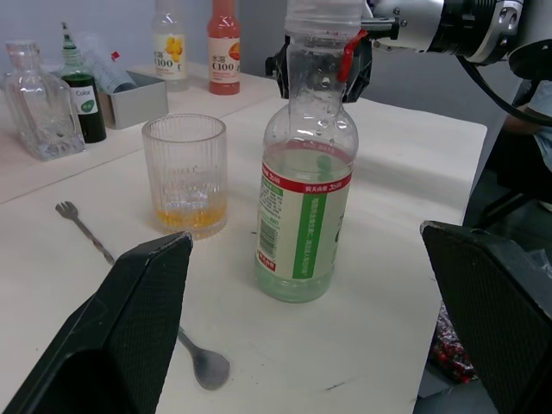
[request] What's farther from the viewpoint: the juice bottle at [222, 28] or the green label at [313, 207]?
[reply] the juice bottle
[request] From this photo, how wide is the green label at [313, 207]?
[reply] 0.5in
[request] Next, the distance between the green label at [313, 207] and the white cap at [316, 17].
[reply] 4.1in
